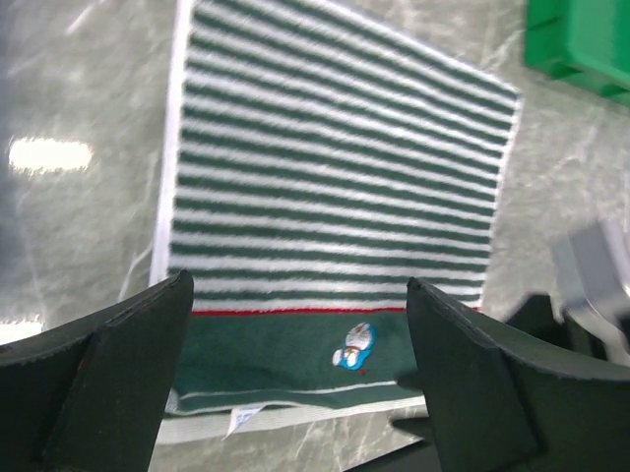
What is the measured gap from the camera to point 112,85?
25.0 cm

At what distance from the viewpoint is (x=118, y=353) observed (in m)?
0.094

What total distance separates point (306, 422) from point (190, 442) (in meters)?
0.102

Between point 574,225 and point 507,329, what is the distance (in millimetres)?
553

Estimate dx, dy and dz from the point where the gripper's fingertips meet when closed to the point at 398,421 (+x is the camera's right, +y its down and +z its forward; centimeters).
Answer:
(6.3, 10.5, 10.8)

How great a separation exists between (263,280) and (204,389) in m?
0.094

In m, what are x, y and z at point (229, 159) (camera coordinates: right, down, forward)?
(-0.063, -0.059, 0.290)

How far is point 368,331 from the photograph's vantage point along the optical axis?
1.195 feet

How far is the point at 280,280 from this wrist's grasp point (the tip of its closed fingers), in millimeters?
168

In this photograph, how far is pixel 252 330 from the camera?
1.007 ft

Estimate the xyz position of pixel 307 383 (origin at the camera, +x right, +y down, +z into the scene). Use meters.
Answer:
(-0.005, 0.126, 0.336)

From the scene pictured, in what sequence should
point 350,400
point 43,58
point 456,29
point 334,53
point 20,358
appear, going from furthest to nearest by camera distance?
point 456,29, point 350,400, point 334,53, point 43,58, point 20,358

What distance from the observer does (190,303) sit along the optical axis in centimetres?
14.9

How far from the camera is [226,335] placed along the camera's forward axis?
0.976 feet

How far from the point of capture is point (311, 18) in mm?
315

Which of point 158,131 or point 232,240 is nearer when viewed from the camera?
point 158,131

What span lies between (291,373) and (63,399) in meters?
0.269

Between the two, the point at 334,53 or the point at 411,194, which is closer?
the point at 334,53

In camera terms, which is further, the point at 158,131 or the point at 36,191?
the point at 158,131

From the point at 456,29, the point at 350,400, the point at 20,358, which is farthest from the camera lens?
the point at 456,29

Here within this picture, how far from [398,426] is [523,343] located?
0.200 meters

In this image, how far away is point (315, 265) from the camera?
331mm

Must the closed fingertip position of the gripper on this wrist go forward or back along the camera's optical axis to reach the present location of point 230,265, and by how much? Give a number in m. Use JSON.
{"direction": "forward", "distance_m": 0.146}

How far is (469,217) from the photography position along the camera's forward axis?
0.426m

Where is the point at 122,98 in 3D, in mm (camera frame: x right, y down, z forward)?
(-127, -93, 253)

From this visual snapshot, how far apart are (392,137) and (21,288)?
311 millimetres

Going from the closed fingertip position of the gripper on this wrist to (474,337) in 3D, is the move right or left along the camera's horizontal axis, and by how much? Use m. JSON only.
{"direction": "right", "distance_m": 0.043}
